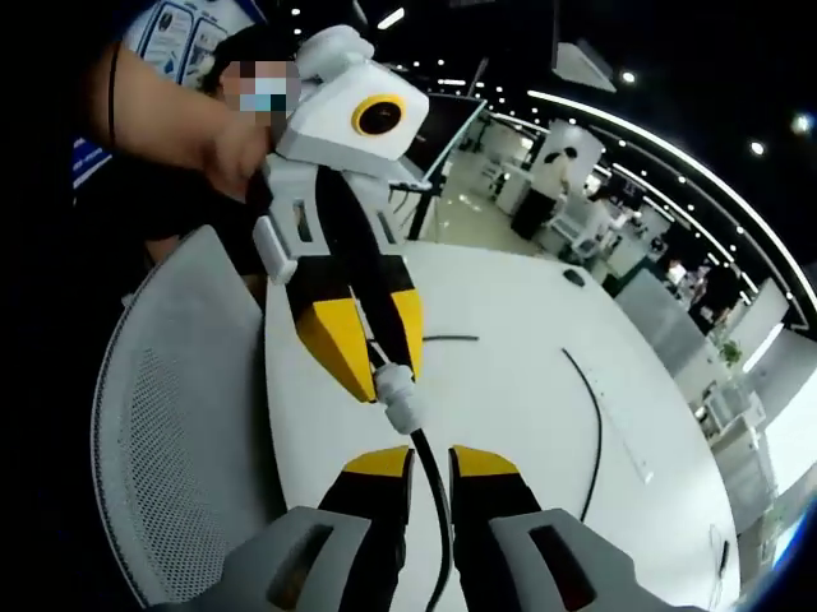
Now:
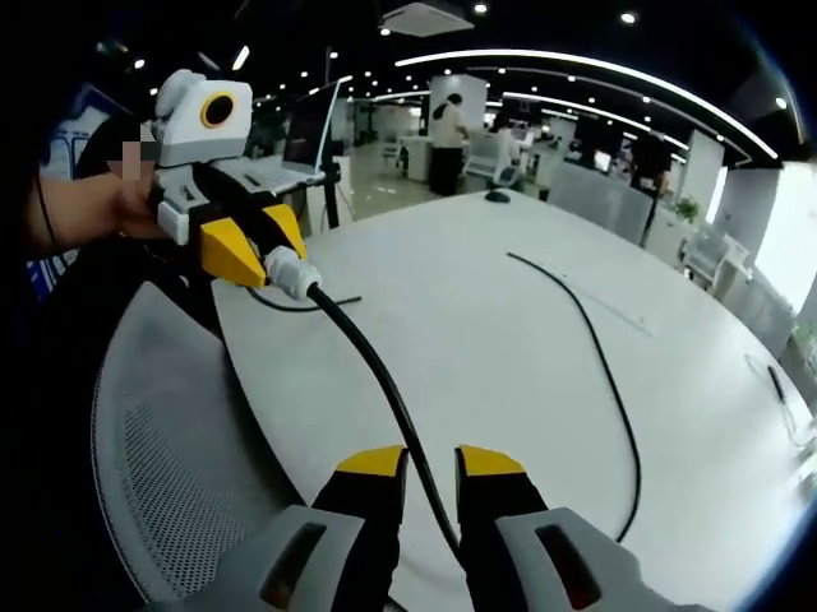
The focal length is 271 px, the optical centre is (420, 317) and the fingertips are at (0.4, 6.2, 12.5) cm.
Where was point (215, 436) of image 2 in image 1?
[224, 421]
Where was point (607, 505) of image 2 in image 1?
out of view
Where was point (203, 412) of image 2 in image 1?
[221, 391]
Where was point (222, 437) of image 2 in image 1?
[231, 424]
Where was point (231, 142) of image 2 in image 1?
[377, 160]
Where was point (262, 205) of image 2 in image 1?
[391, 287]
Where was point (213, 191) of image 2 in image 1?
[336, 231]
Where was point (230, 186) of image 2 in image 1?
[359, 232]
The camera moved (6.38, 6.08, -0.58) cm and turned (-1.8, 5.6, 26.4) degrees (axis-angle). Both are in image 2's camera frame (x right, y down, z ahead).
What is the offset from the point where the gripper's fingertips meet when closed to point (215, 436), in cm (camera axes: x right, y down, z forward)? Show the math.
In image 1: (224, 421)
Lens distortion: too large to triangulate
Depth: about 20.6 cm
Right of the camera: about -22.1 cm
Down from the camera: about 12.9 cm
Offset = (right, down, depth) - fingertips = (-22.1, 12.9, 20.6) - (0.4, 6.2, 12.5) = (-22.5, 6.7, 8.1) cm
Between the fingers? no
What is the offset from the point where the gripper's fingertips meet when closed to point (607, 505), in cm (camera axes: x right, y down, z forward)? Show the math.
In image 1: out of view, so can't triangulate
Depth: about 18.5 cm
Right of the camera: about 20.1 cm
Down from the camera: about 20.4 cm
Offset = (right, down, depth) - fingertips = (20.1, 20.4, 18.5) - (0.4, 6.2, 12.5) = (19.7, 14.2, 6.0) cm
Between the fingers? no
